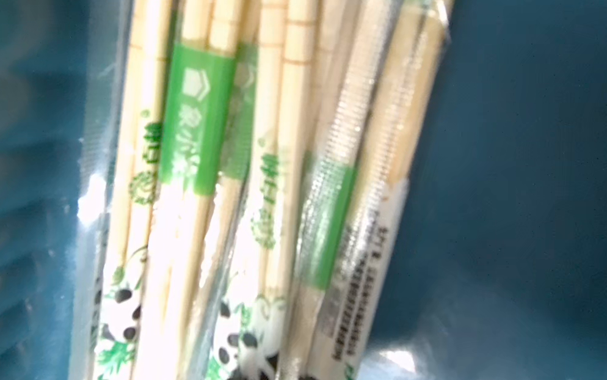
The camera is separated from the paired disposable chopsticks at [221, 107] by 7.8 cm.
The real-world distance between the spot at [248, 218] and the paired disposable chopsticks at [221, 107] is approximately 2.2 cm.
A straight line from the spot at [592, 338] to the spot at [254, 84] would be 8.7 cm long.
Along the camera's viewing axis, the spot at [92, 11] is 7.9 cm out.
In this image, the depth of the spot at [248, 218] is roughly 8.5 cm.
